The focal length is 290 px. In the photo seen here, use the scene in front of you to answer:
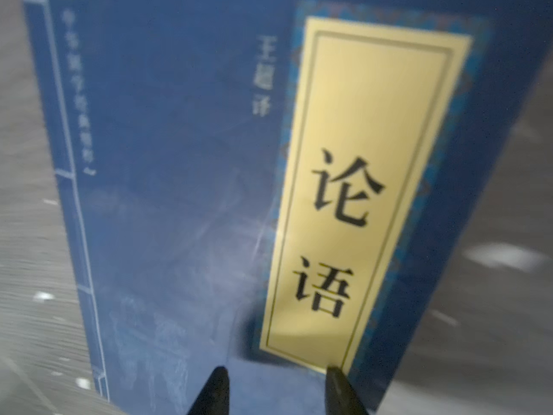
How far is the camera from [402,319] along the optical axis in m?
0.075

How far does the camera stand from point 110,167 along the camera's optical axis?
3.59 inches

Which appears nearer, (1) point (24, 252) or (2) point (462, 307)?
(2) point (462, 307)

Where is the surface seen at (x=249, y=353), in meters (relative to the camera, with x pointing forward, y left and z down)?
(0.097, 0.009, 0.047)

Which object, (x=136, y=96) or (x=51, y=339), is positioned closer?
(x=136, y=96)

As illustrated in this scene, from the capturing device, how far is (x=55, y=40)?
83 mm

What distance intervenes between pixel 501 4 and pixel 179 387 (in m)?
0.150

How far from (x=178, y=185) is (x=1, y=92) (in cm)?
8.1

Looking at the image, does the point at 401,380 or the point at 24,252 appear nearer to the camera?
the point at 401,380

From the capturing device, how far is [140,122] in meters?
0.081

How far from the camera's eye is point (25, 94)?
0.102 metres

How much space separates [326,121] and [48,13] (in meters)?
0.081

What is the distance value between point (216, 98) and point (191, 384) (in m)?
0.106

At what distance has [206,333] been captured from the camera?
0.336ft

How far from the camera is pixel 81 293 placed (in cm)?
12.7

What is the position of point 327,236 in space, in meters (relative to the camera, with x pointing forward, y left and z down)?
(0.072, -0.013, 0.007)

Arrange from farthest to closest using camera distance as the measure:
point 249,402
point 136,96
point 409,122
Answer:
point 249,402 → point 136,96 → point 409,122

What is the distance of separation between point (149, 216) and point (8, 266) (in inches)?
4.67

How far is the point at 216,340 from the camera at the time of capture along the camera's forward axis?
0.102m

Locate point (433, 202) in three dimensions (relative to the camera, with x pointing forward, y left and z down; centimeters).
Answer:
(6.2, -3.4, -0.1)

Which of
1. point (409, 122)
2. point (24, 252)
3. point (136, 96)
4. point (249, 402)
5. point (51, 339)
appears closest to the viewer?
point (409, 122)

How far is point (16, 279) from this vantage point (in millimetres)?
153
